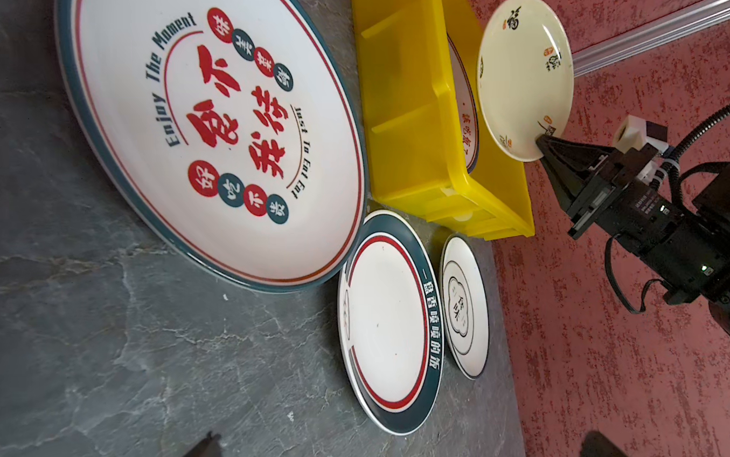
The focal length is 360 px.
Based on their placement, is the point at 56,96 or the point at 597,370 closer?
the point at 56,96

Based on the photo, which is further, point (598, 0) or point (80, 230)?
point (598, 0)

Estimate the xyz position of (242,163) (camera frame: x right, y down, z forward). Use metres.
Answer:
(-0.072, -0.036, 0.228)

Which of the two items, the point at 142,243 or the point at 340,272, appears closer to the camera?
the point at 142,243

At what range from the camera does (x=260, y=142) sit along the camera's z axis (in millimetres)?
244

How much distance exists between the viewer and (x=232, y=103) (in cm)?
23.2

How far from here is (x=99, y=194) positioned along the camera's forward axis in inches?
6.66

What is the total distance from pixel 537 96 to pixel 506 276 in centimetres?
46.0

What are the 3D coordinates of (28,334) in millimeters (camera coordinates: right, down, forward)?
(-118, 35, 140)

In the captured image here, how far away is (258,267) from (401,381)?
18.3 cm

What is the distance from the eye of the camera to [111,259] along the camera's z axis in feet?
0.548

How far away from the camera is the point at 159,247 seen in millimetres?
184

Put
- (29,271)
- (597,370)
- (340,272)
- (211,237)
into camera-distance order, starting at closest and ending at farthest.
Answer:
(29,271) < (211,237) < (340,272) < (597,370)

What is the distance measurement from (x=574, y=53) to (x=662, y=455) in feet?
2.400

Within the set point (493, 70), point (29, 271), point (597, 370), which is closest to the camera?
point (29, 271)

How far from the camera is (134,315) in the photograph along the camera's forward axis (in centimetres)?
16.9

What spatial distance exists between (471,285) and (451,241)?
0.102 meters

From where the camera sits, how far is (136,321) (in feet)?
0.554

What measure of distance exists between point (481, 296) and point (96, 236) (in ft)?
1.616

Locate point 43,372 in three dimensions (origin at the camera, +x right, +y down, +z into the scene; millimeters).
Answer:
(-114, 49, 141)

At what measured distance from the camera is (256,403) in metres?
0.208

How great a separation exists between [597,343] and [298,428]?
2.184ft

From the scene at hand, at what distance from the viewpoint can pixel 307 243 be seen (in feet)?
0.829
